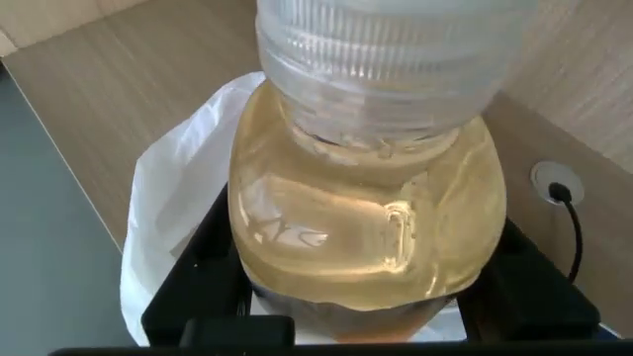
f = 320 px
Could you estimate how far point <164, 45> is from the camera?
(A) 189 mm
(B) 414 mm
(C) 128 mm
(D) 280 mm
=> B
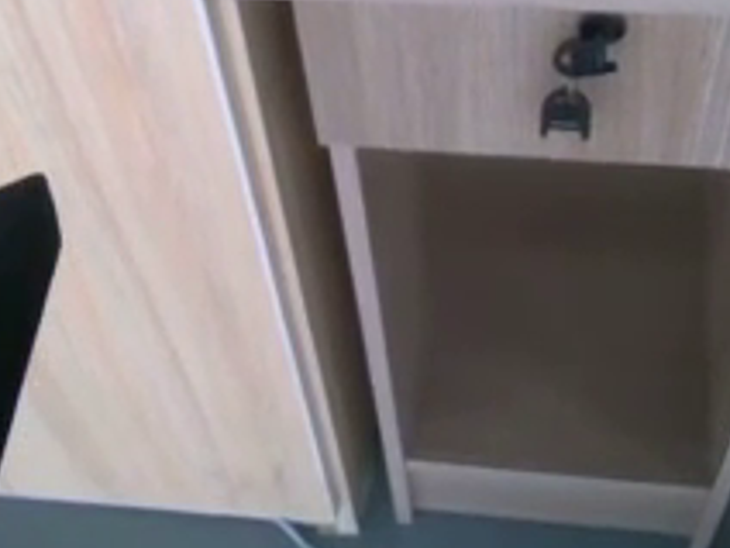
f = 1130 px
Could you estimate how far point <463, 308> is from the camera?
(A) 1073 mm
(B) 372 mm
(C) 1823 mm
(D) 632 mm
=> A
